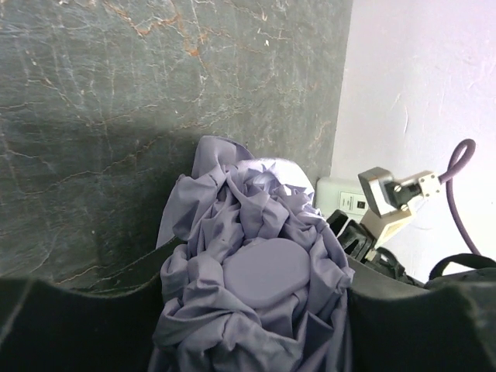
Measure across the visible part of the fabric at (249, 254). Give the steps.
Physical size ≈ 5.5 cm
Opposite edges: (172, 253), (345, 257)
Size in the image = √((345 - 172)² + (257 - 253)²) = 173 px
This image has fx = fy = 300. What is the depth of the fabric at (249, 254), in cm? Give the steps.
Distance from the camera = focal length × physical size / size in the image = 300 × 5.5 / 173 = 9.5 cm
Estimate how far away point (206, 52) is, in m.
0.223
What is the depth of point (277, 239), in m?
0.094
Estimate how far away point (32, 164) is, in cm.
12.4
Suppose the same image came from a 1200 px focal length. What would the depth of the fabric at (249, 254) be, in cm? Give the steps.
Distance from the camera = focal length × physical size / size in the image = 1200 × 5.5 / 173 = 38.2 cm
